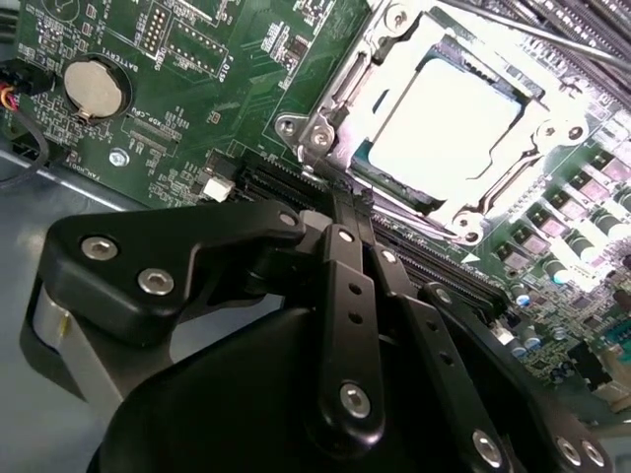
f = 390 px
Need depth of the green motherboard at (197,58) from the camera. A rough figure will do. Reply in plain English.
The z-distance from the camera to the green motherboard at (197,58) is 14 centimeters.
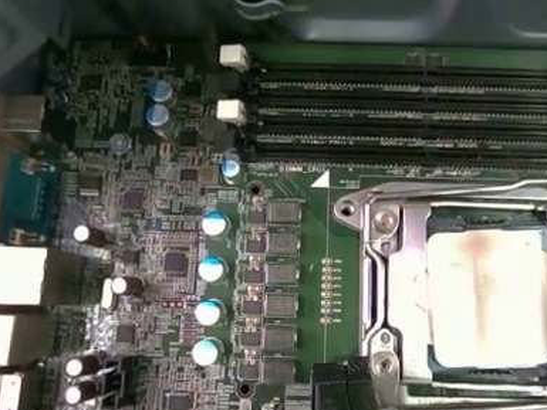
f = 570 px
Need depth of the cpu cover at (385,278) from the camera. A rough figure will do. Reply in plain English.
The z-distance from the camera to the cpu cover at (385,278) is 19 centimeters.
